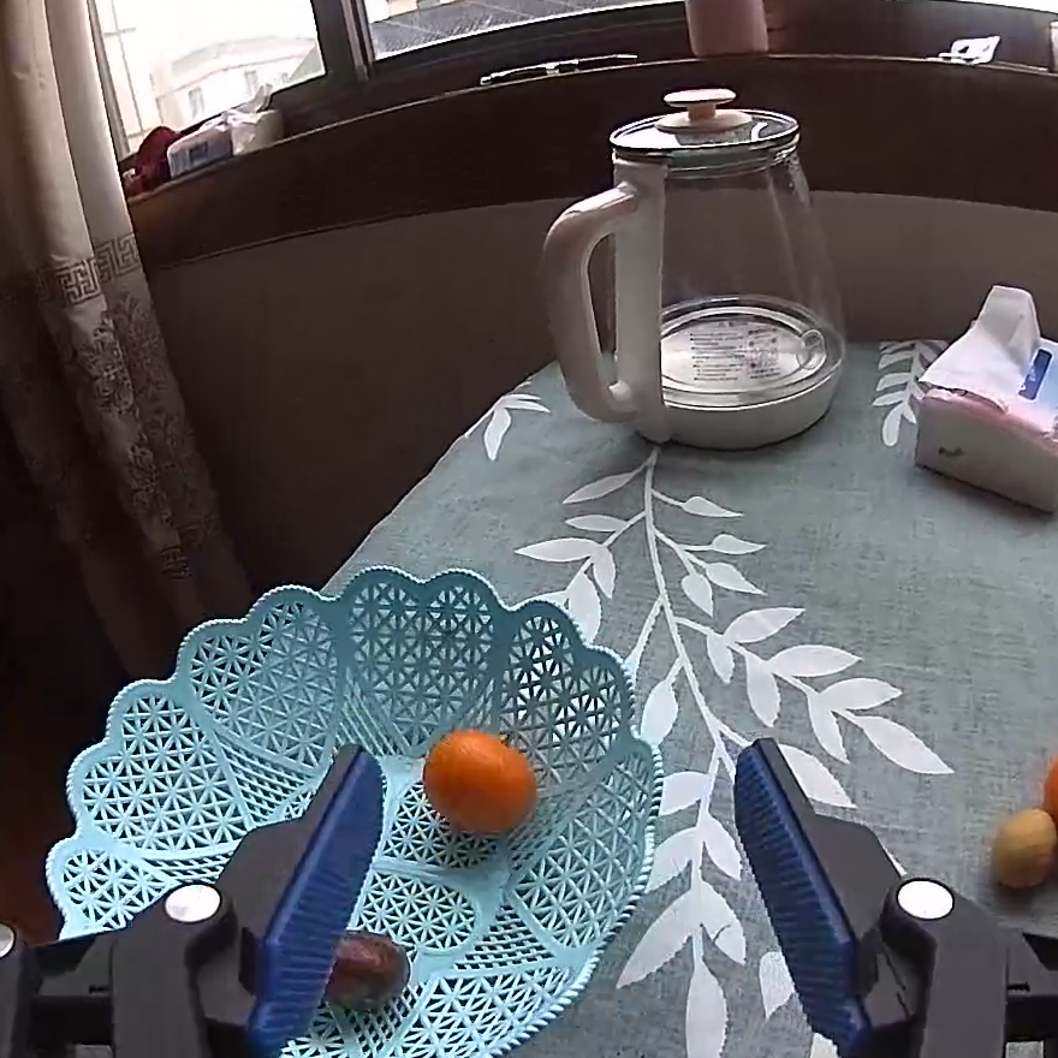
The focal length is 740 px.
Does the smooth orange fruit at pixel (481, 784) fit in 2.5 cm of space side to side? Yes or no?
No

How far back from the lens is the small tan fruit at pixel (1029, 838)?
About 20.1 cm

Camera distance of the smooth orange fruit at pixel (481, 784)?
About 24.1 cm

